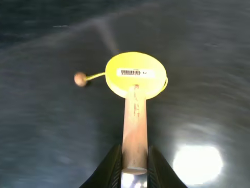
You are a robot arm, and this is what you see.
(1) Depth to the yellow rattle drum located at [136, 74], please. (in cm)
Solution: Roughly 13.7 cm
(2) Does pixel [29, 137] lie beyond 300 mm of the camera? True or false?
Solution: False
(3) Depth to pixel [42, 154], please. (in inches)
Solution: Roughly 6.3 in
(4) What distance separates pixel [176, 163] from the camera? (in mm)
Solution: Roughly 146 mm
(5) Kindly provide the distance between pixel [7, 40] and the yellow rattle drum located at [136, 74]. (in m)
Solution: Roughly 0.144 m
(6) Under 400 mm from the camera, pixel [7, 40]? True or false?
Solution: True
